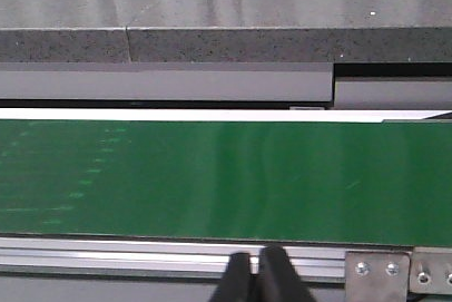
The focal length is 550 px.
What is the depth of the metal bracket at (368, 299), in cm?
29.8
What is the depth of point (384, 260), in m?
0.29
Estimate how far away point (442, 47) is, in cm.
55.4
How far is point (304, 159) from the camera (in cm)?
37.3
